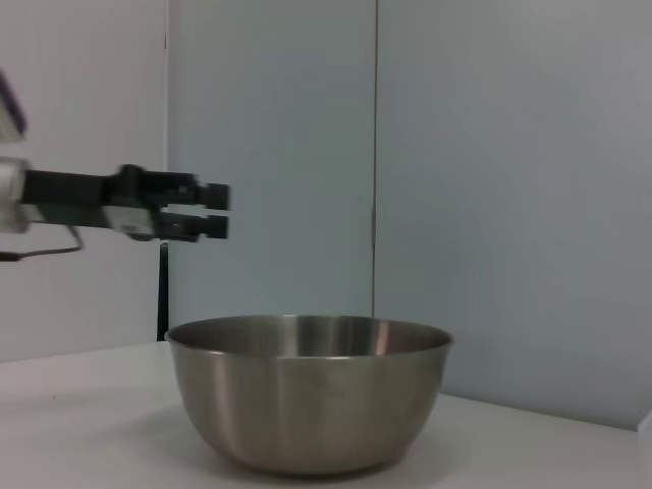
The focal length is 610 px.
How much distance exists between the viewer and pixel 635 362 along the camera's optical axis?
1.895 ft

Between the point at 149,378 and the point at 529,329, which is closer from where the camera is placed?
the point at 529,329

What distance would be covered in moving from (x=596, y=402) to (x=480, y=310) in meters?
0.142

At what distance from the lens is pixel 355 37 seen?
2.441 feet

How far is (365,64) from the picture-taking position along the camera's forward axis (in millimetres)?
737

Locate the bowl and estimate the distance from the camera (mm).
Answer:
(307, 391), 401 mm

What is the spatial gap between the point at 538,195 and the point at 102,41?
626 mm

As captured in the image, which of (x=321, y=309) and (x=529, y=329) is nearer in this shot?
(x=529, y=329)

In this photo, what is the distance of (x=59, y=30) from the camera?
0.820 m

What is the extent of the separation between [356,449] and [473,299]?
0.294 m

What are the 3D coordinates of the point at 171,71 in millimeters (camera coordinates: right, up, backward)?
(-246, 266, -946)

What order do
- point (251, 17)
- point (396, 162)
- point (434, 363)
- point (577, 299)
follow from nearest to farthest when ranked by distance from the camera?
point (434, 363), point (577, 299), point (396, 162), point (251, 17)

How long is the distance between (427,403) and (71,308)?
59.5cm

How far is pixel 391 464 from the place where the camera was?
18.44 inches

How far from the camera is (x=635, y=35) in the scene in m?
0.563

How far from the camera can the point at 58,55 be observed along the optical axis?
2.696ft

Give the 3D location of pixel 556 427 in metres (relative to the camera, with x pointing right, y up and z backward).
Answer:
(0.209, -0.170, -0.583)

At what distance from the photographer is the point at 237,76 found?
0.863 m
